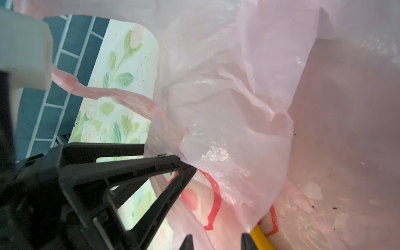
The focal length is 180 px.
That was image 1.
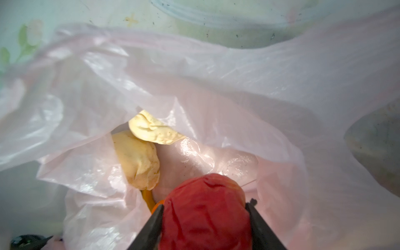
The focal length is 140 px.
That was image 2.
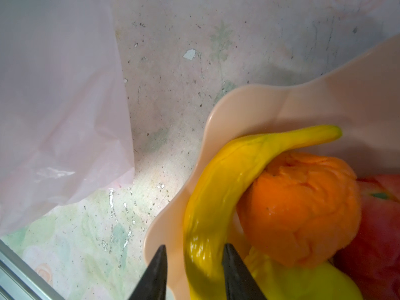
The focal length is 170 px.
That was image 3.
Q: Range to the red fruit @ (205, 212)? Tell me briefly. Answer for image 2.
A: Looks like 2.8 inches.
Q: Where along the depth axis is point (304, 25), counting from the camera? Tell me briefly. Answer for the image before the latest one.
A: Its depth is about 7.3 inches.
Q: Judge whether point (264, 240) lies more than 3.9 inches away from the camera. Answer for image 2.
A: no
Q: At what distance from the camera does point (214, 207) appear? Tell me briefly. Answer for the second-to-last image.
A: The camera is 2.9 inches from point (214, 207).
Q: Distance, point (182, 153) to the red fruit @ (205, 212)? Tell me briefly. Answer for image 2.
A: I get 5.5 inches.
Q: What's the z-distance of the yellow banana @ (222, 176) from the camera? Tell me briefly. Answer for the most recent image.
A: I'd say 3.7 inches.
